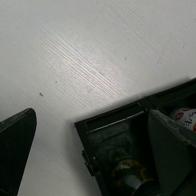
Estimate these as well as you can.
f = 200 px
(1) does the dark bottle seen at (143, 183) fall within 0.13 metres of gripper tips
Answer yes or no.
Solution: no
